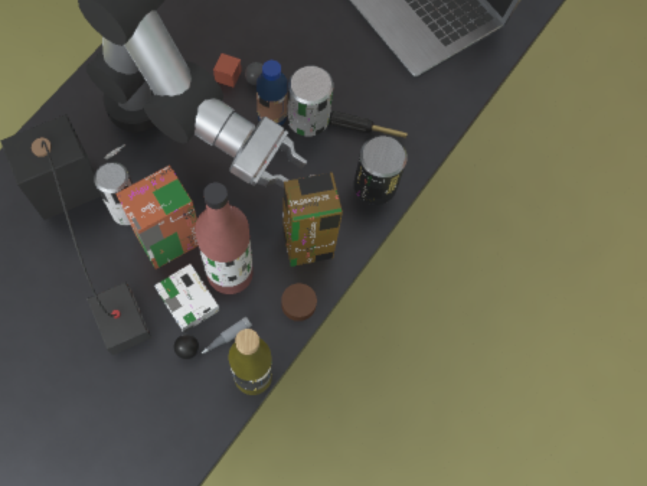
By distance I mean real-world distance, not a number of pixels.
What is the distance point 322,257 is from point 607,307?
97.1 cm

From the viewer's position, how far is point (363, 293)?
1.846 m

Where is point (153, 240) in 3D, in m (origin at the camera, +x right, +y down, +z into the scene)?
(-0.259, -0.004, 1.101)

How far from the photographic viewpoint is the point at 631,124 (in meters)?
2.066

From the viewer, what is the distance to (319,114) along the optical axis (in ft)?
4.079

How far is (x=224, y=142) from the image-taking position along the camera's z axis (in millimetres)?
1107

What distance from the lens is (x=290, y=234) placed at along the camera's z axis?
3.665 feet

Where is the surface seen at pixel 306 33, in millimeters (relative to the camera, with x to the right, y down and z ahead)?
(-34, -386, 1387)

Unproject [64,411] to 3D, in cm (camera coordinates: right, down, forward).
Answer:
(-40.4, 26.2, 110.5)

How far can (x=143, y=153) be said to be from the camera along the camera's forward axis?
1277 millimetres

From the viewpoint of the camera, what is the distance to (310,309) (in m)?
1.165

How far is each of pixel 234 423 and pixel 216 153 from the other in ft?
1.537

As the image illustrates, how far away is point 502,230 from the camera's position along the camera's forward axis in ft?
6.335

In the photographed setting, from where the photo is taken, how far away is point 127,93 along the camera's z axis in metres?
1.174
